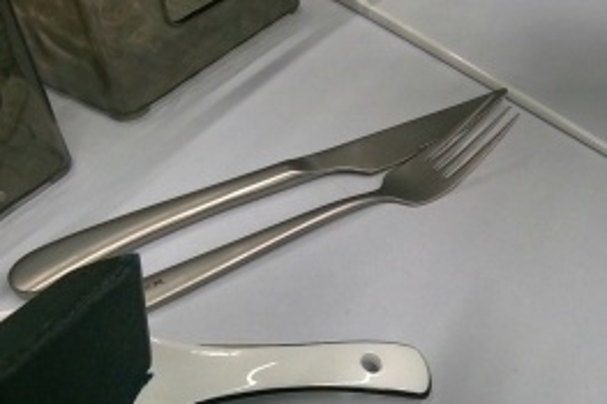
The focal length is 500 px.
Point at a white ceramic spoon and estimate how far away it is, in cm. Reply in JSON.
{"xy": [204, 375], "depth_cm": 14.9}
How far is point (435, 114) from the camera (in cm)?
24.2
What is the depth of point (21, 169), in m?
0.187
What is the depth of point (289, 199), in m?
0.202
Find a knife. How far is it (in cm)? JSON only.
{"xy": [370, 153], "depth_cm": 22.0}
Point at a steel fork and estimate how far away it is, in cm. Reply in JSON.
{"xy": [425, 176], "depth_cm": 21.5}
